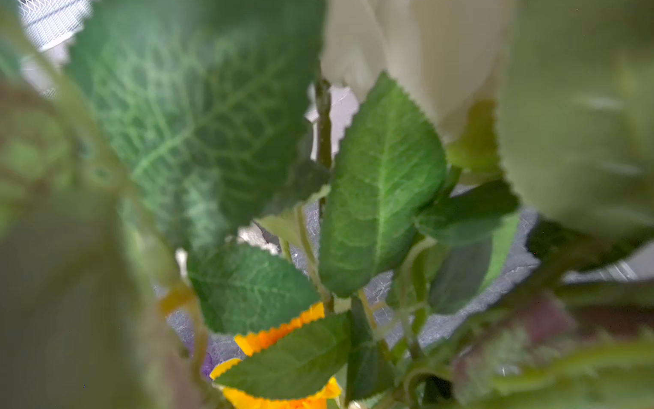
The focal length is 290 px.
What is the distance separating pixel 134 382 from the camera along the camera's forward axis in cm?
5.8

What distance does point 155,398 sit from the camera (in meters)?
0.061

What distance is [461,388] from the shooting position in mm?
86

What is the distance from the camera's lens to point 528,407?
0.236 ft
